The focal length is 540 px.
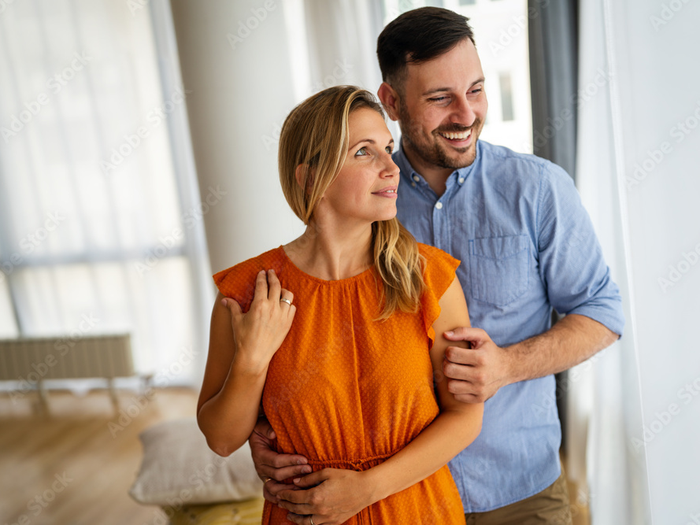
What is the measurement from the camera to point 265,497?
4.04 ft

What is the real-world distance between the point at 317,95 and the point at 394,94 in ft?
1.04

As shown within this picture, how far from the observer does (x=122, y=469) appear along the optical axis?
3245 mm

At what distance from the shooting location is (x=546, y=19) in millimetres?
1838

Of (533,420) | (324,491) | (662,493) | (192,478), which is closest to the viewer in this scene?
(324,491)

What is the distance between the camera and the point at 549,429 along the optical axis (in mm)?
1389

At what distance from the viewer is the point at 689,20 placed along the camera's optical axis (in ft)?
4.94

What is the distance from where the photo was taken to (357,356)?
1.12m

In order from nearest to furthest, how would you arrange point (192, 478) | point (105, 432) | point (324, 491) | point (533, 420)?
1. point (324, 491)
2. point (533, 420)
3. point (192, 478)
4. point (105, 432)

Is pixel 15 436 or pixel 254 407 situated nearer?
pixel 254 407

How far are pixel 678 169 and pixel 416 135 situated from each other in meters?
0.82

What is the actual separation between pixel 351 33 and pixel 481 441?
65.2 inches

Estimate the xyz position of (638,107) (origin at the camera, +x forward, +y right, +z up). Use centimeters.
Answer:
(159, 85, 46)

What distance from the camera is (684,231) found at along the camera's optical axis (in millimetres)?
1577

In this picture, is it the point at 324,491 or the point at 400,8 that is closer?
the point at 324,491

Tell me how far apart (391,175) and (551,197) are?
1.44 ft

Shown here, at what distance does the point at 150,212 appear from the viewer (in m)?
3.94

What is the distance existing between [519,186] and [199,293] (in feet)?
10.2

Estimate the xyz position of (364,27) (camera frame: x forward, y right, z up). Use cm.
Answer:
(216, 6, 94)

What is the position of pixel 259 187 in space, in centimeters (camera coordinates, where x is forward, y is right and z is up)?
(286, -48, 39)

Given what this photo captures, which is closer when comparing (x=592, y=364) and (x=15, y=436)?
(x=592, y=364)

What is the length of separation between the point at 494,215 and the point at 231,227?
190 centimetres

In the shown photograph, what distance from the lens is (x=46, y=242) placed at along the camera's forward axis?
4113 millimetres
